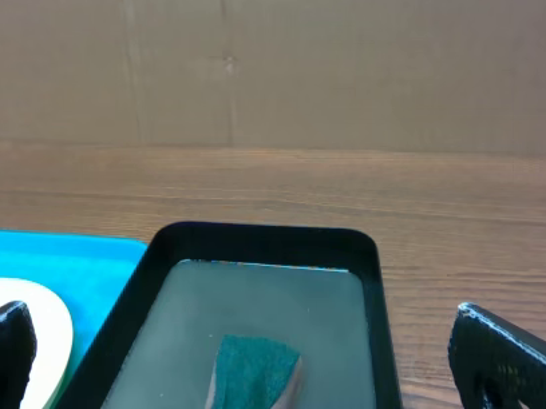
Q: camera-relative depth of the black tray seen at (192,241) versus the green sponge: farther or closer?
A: farther
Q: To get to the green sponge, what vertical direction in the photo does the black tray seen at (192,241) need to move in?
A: down
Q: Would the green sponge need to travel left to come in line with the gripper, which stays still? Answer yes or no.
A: yes
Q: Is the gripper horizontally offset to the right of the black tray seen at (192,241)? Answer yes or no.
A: yes
